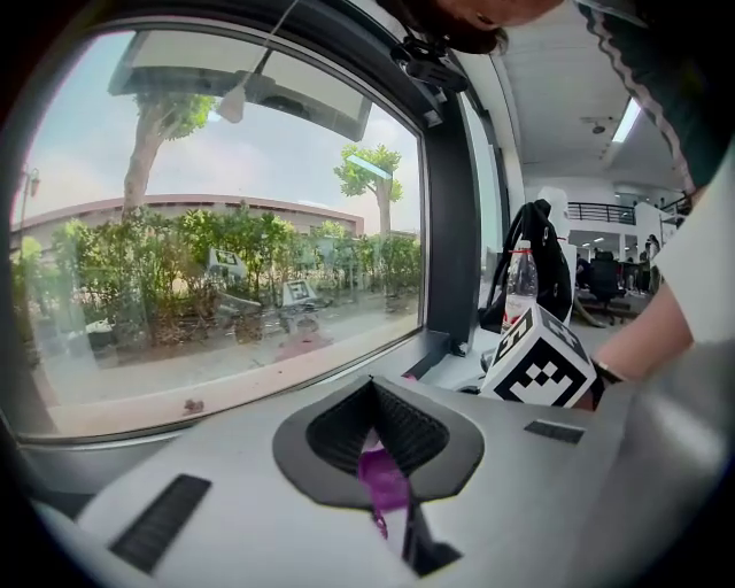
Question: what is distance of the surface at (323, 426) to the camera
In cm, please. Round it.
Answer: 6cm, roughly.

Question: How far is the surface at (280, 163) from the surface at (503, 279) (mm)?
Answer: approx 801mm

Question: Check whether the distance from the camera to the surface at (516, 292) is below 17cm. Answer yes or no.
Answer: No.

